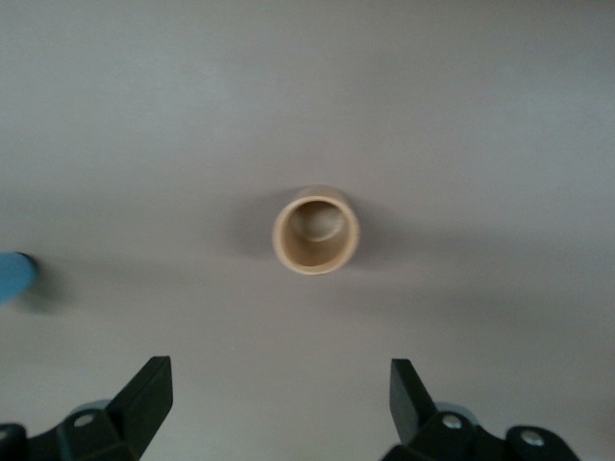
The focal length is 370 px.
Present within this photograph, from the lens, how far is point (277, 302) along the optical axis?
0.522 m

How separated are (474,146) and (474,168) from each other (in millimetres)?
27

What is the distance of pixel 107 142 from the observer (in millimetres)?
487

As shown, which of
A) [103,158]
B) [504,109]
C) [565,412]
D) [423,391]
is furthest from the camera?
[565,412]

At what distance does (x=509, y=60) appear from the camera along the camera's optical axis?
17.29 inches

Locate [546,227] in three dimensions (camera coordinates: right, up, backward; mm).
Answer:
(307, 6, -479)

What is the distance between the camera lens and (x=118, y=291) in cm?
53.2

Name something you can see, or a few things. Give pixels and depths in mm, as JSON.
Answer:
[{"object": "blue cup", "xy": [14, 276], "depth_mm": 493}]

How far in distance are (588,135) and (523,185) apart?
0.309ft

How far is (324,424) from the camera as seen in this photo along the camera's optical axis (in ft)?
1.840

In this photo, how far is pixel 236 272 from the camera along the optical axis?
1.692 feet

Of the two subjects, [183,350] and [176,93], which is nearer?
[176,93]

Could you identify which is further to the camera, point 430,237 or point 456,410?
point 456,410

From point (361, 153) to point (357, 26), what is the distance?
0.149m

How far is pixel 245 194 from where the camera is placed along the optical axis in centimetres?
49.2

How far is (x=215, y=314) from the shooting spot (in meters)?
0.531

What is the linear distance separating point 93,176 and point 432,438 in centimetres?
53.1

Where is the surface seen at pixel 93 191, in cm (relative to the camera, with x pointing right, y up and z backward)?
(-29.4, 5.5, -50.3)
